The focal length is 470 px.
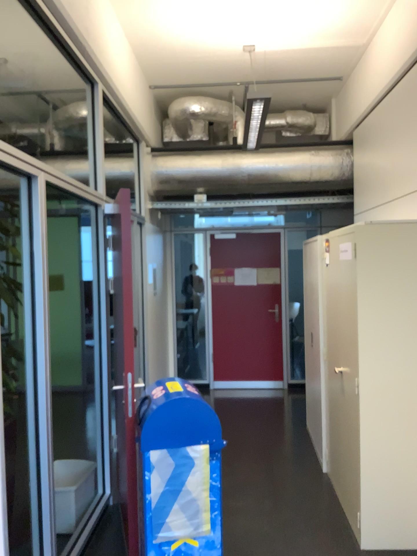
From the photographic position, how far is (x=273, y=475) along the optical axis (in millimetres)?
3609

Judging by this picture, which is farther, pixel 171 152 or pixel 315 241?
pixel 171 152

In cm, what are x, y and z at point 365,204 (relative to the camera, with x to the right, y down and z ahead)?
(144, -62, 429)

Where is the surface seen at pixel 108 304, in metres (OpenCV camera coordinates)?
(-0.70, 0.23, 3.31)

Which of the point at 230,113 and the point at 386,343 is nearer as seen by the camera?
the point at 386,343

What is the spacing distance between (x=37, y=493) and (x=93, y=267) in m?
1.49

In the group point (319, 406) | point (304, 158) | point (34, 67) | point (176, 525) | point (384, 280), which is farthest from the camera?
point (304, 158)

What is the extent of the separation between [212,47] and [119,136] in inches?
47.7

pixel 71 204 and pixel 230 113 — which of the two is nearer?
pixel 71 204

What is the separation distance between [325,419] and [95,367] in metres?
1.85

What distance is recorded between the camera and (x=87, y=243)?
3.29 metres

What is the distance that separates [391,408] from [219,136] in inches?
131

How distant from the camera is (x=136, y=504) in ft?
7.00

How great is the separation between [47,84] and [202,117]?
72.5 inches

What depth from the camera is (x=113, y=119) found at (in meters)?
4.18

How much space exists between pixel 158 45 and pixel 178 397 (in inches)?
120

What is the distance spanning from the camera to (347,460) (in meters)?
2.93

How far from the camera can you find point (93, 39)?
9.60ft

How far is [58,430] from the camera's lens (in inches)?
122

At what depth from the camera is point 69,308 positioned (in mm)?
3207

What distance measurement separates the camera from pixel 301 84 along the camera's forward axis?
16.4 feet

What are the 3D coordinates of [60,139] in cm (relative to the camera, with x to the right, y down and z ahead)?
(-134, -121, 426)

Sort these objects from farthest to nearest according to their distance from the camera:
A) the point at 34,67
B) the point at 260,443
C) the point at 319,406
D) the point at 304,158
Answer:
the point at 304,158
the point at 260,443
the point at 319,406
the point at 34,67
